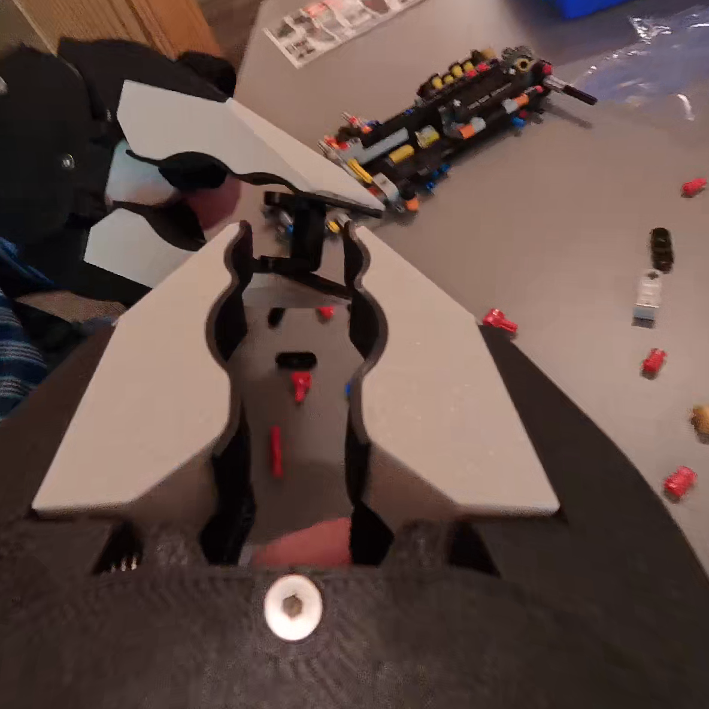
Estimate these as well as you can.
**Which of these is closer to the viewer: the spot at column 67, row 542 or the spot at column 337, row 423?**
The spot at column 67, row 542.

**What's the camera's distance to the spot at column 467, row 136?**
~29.9 centimetres.

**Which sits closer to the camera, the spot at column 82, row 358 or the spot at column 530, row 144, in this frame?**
The spot at column 82, row 358.

